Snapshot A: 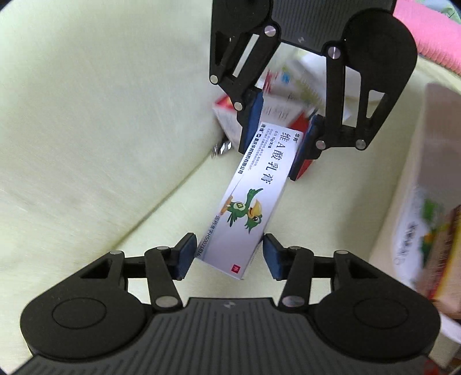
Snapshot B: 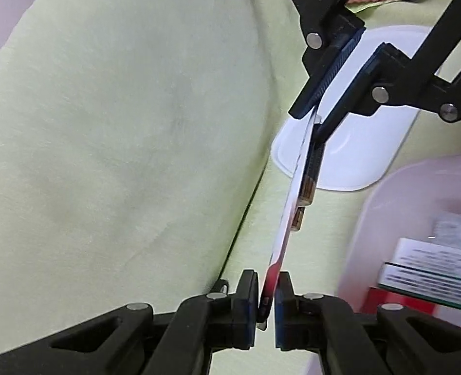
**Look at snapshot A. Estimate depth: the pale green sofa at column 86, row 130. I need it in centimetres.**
~22.2 cm

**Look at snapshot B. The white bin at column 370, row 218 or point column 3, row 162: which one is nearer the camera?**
the white bin at column 370, row 218

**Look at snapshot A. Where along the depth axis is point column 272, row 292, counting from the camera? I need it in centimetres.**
~26.2 cm

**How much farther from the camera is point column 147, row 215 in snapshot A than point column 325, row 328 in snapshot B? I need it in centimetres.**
30.2 cm

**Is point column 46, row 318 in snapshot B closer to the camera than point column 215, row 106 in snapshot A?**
nope

